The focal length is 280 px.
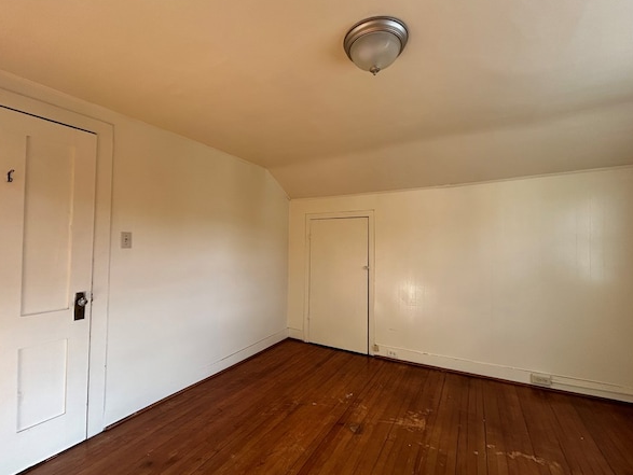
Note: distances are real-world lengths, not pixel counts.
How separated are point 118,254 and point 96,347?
0.67 meters

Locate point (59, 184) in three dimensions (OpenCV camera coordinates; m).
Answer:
(-1.69, -0.35, 1.85)

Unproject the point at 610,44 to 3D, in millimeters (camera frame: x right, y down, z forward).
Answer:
(1424, -932, 1366)

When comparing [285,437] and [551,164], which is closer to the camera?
[285,437]

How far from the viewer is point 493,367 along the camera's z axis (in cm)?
290

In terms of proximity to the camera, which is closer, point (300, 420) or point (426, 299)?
point (300, 420)

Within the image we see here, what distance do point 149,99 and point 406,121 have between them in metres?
1.88

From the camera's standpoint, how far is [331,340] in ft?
12.4

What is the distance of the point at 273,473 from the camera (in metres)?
1.65

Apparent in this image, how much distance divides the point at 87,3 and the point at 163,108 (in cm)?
94

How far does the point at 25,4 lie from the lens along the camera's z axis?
1.18 meters

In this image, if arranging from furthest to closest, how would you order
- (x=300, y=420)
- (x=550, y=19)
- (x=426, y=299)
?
1. (x=426, y=299)
2. (x=300, y=420)
3. (x=550, y=19)

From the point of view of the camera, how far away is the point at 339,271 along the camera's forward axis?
3804 mm

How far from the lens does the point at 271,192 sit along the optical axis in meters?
3.80

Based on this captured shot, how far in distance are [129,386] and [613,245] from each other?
4319 millimetres

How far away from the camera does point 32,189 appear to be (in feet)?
5.69

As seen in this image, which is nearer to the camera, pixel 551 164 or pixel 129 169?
pixel 129 169

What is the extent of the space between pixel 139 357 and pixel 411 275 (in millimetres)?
2843

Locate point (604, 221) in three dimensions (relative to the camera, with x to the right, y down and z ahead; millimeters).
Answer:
(2642, -145, 2563)

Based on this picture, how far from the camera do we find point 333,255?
384 cm

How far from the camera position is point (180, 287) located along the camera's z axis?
2.59 meters

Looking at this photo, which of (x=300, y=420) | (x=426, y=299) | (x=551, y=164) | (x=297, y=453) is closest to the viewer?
(x=297, y=453)

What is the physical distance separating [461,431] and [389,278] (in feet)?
5.56
